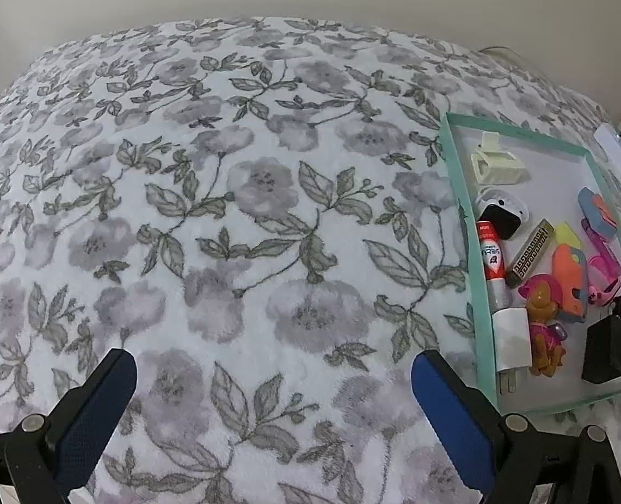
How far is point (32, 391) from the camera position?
0.625 ft

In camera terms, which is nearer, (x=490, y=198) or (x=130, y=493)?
(x=130, y=493)

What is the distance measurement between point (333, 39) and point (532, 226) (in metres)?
0.369

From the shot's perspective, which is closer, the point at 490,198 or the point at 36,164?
the point at 490,198

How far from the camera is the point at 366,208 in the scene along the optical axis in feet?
0.923

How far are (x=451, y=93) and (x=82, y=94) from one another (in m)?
0.528

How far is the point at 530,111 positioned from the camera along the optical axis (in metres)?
0.369

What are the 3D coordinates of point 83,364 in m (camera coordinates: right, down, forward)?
(-0.176, 0.089, 0.208)

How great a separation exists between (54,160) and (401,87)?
17.33 inches

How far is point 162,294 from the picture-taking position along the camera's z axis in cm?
23.9

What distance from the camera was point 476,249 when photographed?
237 millimetres

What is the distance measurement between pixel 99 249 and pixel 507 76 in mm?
595

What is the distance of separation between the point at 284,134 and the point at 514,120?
302 mm

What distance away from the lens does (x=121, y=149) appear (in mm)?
314

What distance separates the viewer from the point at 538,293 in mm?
207

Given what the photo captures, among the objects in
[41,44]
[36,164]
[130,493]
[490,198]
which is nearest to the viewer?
[130,493]

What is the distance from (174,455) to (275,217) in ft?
0.658

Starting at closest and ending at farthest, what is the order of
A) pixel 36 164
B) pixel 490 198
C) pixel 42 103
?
pixel 490 198 → pixel 36 164 → pixel 42 103

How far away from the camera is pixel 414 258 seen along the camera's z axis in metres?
0.261

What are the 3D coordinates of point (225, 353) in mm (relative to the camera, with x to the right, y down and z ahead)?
(-58, 71, 221)

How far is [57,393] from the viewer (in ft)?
0.635

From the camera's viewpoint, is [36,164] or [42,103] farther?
[42,103]

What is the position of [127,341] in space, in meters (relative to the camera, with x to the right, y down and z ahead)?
(-0.138, 0.068, 0.220)
